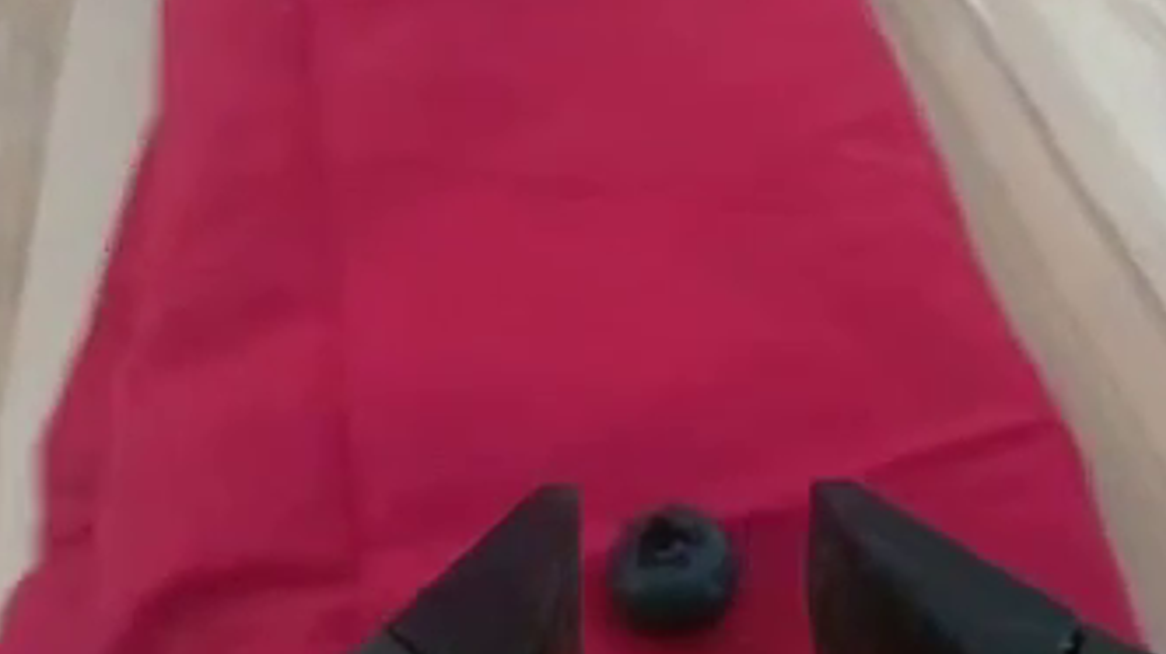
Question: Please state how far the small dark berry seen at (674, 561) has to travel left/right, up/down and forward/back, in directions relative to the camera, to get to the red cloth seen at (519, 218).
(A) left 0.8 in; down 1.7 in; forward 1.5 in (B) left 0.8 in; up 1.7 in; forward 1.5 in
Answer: (B)

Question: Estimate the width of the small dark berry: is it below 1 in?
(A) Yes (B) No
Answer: (A)

